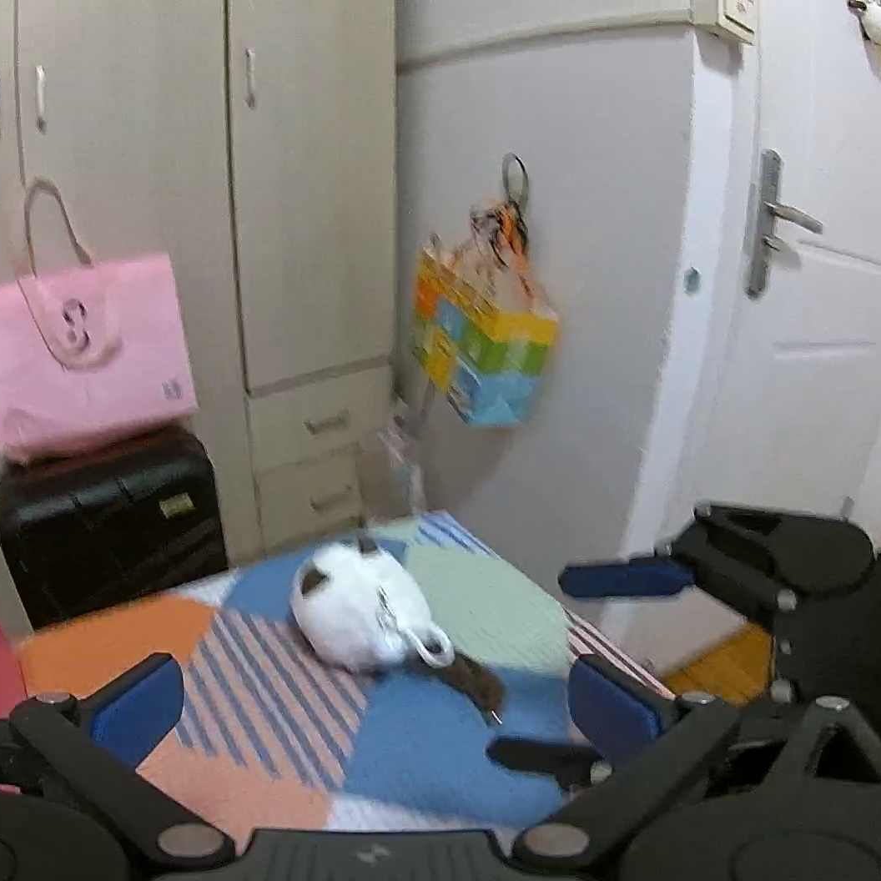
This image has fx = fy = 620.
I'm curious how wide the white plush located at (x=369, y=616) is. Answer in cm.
7.1 centimeters
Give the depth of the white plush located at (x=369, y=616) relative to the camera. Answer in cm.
34.0 centimeters
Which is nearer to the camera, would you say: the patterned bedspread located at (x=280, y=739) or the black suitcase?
the patterned bedspread
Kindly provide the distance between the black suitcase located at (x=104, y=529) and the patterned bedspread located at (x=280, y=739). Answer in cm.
61.9 centimeters
